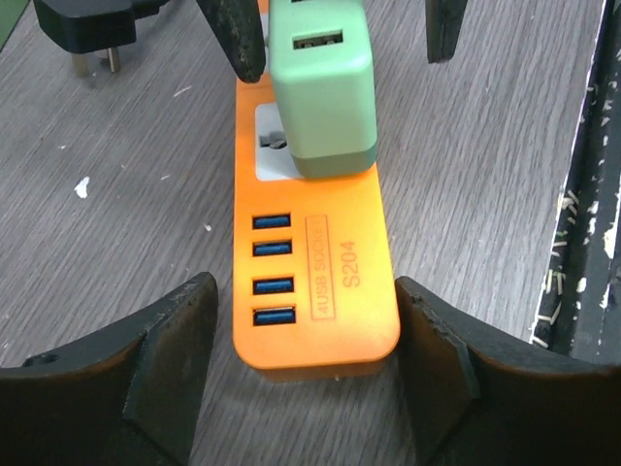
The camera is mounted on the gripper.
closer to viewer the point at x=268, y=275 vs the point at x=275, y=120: The point at x=268, y=275
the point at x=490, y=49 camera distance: 20 centimeters
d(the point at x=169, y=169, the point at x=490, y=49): 16 centimeters
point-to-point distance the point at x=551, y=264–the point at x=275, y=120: 11 centimeters
